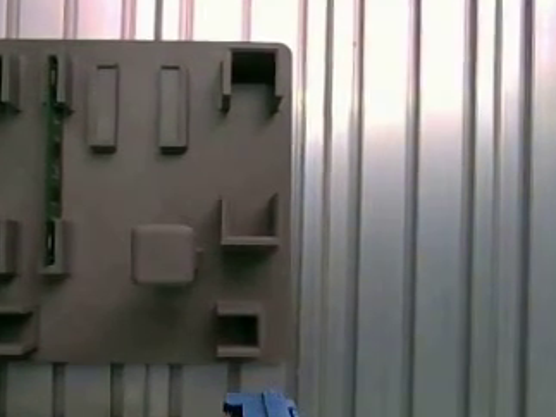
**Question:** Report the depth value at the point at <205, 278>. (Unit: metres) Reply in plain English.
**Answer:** The point at <205, 278> lies at roughly 0.453 m from the camera.

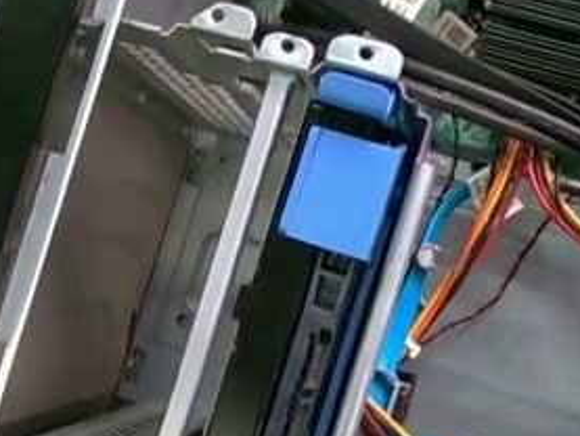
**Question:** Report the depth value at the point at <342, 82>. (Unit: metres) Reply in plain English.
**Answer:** The point at <342, 82> lies at roughly 0.185 m from the camera.

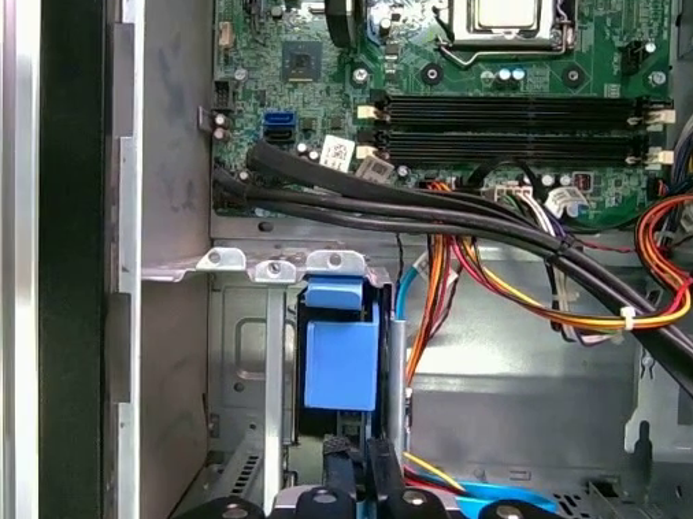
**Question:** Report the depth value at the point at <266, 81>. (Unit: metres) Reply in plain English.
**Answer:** The point at <266, 81> lies at roughly 0.296 m from the camera.

